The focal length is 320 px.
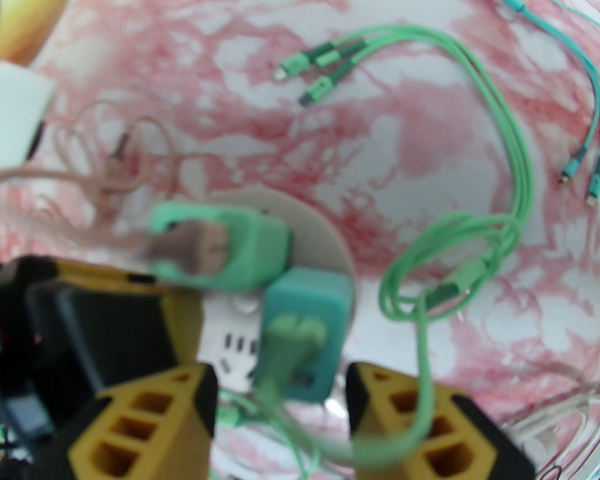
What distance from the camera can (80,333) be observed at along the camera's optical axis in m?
0.070

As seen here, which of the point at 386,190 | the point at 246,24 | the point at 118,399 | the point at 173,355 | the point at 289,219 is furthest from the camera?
the point at 246,24

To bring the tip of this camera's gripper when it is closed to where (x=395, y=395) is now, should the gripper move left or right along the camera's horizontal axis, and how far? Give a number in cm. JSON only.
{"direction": "right", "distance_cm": 2.7}

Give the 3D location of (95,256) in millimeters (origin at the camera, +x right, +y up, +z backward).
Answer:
(-138, -22, -202)

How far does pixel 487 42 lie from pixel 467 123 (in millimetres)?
65

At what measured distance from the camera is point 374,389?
6.9 cm

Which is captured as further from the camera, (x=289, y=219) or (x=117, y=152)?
(x=117, y=152)

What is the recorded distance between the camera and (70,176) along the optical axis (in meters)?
0.211

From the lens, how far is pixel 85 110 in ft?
0.691

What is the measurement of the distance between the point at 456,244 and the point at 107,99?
261 mm

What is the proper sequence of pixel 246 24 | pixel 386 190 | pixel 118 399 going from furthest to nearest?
pixel 246 24 > pixel 386 190 > pixel 118 399

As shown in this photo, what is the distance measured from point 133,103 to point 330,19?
147mm

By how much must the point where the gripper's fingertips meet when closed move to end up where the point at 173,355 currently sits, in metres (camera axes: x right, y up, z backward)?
(-0.039, 0.005, -0.007)

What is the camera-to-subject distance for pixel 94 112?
0.206m

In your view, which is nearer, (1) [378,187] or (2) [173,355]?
(2) [173,355]

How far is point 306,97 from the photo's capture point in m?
0.158

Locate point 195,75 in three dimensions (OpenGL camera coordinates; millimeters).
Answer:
(-56, 99, -181)

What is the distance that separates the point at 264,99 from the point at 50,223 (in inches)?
8.37

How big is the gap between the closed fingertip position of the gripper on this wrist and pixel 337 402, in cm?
8.8

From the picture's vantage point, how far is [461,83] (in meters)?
0.138

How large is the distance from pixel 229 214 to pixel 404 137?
104 mm

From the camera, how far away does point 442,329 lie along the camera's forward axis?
0.142 metres

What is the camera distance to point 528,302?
127mm

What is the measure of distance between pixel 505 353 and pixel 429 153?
0.122m

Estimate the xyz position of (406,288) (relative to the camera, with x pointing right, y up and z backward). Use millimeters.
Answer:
(63, -31, -148)

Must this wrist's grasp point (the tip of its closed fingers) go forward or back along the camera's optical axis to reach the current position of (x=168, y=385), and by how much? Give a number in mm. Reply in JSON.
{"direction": "back", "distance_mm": 19}
